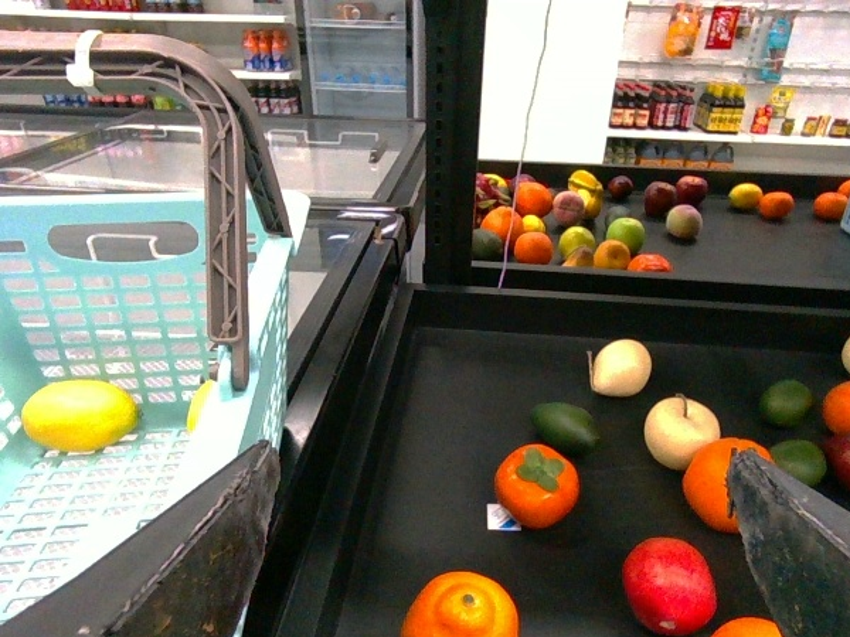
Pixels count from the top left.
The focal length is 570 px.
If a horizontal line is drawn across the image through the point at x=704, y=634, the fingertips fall above it.
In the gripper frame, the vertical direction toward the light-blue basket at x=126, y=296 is down.
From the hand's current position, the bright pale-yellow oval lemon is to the left.
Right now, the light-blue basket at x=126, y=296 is 446 mm from the gripper tips.
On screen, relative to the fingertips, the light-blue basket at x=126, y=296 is higher.
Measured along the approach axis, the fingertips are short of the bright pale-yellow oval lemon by 273 mm.
